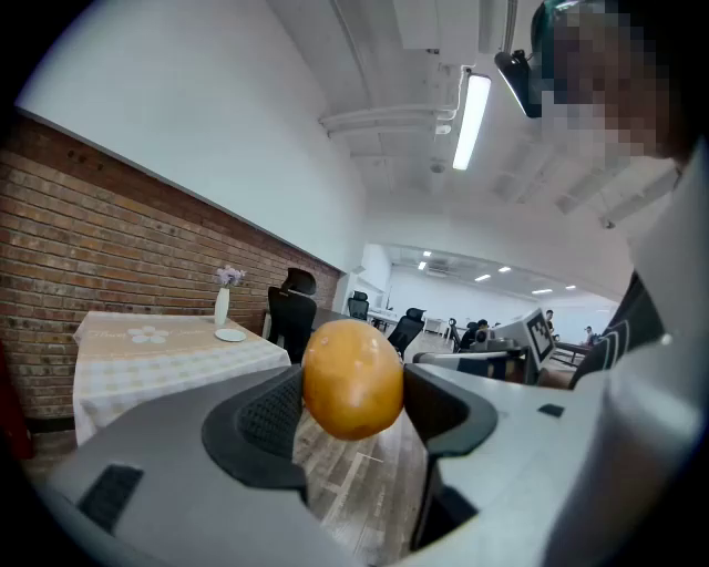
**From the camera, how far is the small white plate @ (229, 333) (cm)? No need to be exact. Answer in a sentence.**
The z-distance from the camera to the small white plate @ (229, 333) is 72cm.

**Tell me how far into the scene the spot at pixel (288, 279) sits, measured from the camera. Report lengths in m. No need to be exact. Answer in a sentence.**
From the viewpoint of this photo, the spot at pixel (288, 279) is 1.40m away.

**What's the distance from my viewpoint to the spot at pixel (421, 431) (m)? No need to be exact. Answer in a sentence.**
The spot at pixel (421, 431) has a depth from the camera of 0.07m.

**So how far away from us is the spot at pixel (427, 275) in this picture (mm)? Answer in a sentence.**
Measured from the camera, the spot at pixel (427, 275) is 5380mm away.

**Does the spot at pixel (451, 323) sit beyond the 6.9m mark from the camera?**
No

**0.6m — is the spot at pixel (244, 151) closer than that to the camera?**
No

